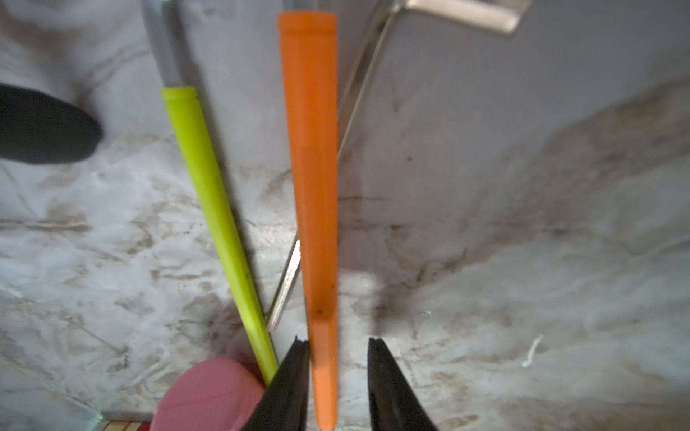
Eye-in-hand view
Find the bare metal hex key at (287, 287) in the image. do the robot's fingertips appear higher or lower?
The robot's fingertips are lower in the image.
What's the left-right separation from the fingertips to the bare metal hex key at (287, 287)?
Approximately 2.1 centimetres to the left.
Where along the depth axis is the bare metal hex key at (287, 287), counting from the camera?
I'd estimate 9.5 centimetres.
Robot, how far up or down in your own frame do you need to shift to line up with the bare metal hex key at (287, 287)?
Roughly 2.2 centimetres up.
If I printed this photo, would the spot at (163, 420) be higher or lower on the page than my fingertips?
The spot at (163, 420) is lower in the photo.
